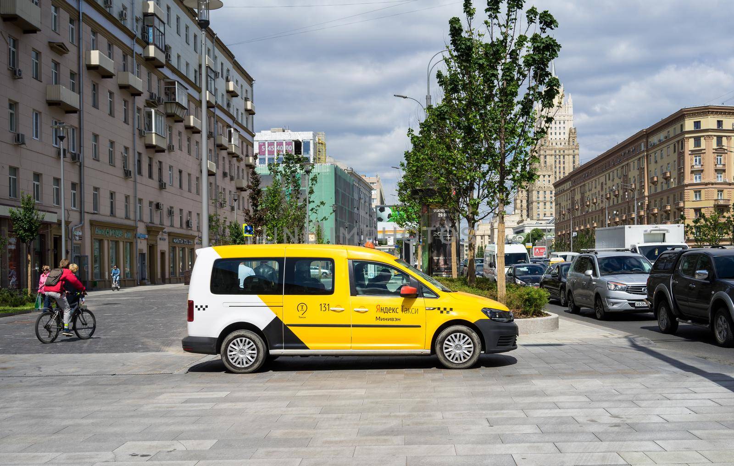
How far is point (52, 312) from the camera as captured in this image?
15055mm

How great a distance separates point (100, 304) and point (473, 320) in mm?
21774

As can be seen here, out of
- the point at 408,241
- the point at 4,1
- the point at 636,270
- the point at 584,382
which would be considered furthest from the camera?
the point at 408,241

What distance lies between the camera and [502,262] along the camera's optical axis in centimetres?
1662

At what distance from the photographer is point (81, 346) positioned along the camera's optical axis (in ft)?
46.8

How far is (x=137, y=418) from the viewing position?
7355 millimetres

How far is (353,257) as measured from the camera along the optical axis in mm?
10328

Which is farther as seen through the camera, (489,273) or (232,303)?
(489,273)

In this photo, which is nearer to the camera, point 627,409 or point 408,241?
point 627,409

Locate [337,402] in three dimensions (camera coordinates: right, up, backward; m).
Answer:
(-0.33, -1.92, -7.98)

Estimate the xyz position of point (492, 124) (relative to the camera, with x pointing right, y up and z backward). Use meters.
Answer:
(3.12, 2.70, -17.55)

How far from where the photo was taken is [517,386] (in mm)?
8695

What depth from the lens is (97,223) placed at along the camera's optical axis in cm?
4138

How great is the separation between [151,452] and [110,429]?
3.75ft

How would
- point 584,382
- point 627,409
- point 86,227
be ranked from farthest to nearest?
point 86,227, point 584,382, point 627,409

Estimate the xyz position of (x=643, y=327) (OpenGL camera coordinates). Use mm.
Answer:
(6478, -2220, -16531)

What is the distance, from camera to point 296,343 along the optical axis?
1021 centimetres

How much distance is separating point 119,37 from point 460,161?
107 feet

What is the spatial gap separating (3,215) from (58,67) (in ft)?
33.4

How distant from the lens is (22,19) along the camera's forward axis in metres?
32.9

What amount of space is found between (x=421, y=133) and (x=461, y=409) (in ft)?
76.4

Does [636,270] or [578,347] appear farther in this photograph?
[636,270]

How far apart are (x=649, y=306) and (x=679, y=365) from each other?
24.8ft
